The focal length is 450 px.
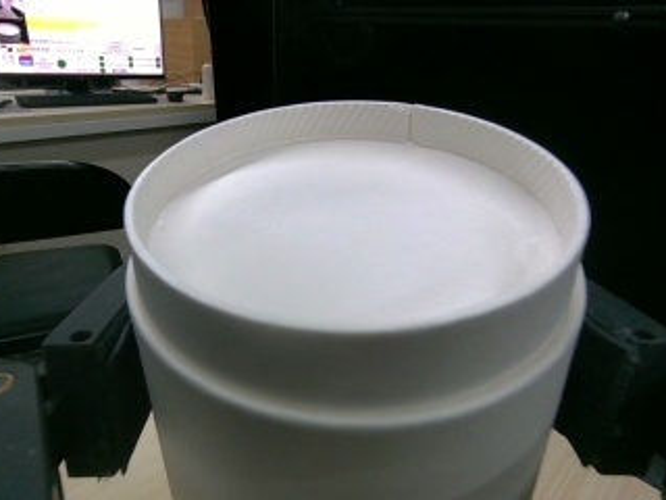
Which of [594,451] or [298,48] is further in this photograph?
[298,48]

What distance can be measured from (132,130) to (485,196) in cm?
158.4

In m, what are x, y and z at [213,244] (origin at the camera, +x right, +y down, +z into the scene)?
(-0.021, -0.001, 0.077)

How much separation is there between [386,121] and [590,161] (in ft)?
3.332

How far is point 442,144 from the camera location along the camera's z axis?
10.5cm

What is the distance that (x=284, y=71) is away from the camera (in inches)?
53.50

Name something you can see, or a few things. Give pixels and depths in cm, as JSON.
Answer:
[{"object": "cup", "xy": [352, 240], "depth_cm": 7.9}]

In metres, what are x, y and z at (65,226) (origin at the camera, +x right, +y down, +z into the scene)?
(-0.517, -0.046, 0.829)

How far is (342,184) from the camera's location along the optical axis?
93 mm

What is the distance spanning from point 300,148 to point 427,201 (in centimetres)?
3.7

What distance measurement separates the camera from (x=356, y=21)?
1.266m

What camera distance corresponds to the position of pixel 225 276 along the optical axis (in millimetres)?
71

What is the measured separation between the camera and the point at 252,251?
0.251ft

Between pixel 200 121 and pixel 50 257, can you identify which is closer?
pixel 50 257

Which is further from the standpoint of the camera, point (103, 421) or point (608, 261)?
point (608, 261)

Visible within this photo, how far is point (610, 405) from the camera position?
0.074m

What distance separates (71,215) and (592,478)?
869 mm

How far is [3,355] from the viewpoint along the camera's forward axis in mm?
865
